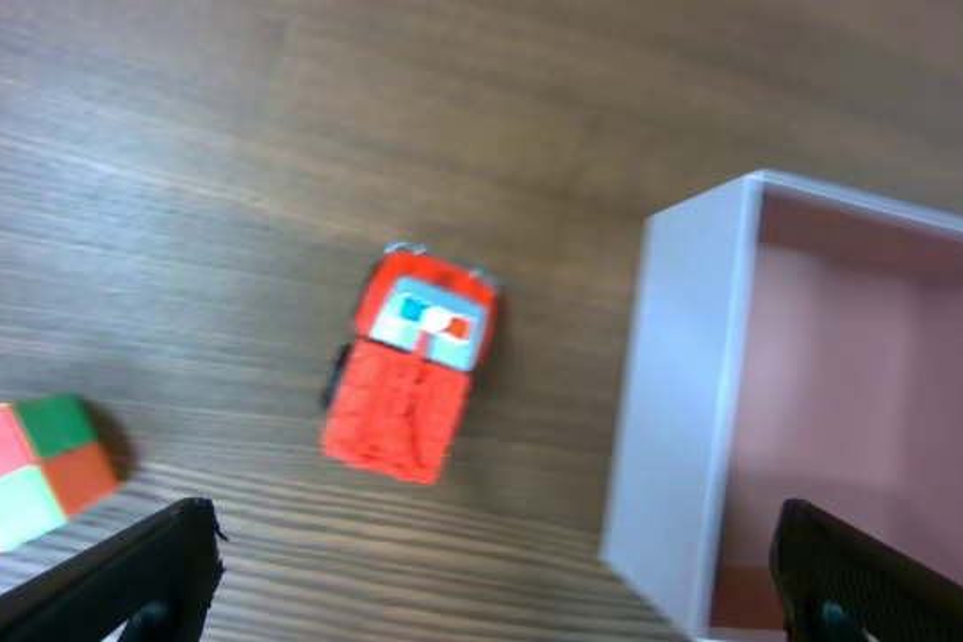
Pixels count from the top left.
<question>If the red toy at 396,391 rolls and bumps the colour cube at 20,471, does the colour cube at 20,471 get pushed right or left as the camera sees it?
[A] right [B] left</question>
<answer>B</answer>
<question>If a cursor moved straight across the picture from left to right, would it pass the red toy before the colour cube at 20,471?
[A] yes [B] no</question>
<answer>B</answer>
